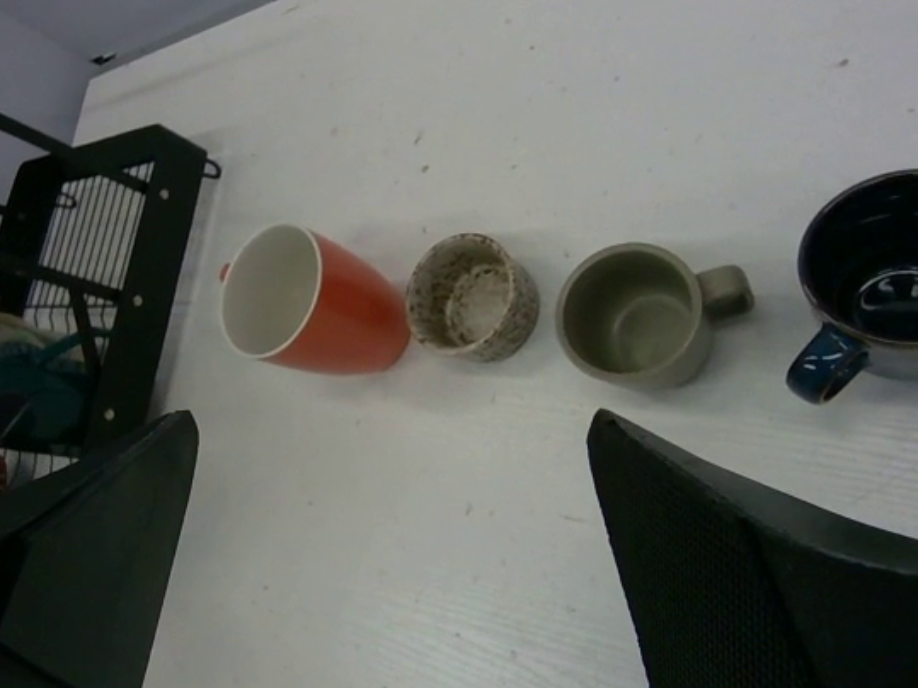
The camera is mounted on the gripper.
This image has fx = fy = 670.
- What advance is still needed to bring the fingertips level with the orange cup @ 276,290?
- About 20.5 centimeters along the axis.
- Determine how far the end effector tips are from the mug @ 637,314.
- I'd put it at 23.4 centimeters.
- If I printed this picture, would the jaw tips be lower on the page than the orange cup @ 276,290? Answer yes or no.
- Yes.
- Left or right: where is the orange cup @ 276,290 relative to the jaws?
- Pretty sure it's left.
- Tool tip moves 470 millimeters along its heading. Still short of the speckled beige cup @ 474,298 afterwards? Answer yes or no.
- No.
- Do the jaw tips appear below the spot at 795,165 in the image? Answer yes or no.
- Yes.
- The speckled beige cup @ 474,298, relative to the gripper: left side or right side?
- From what I can see, right.
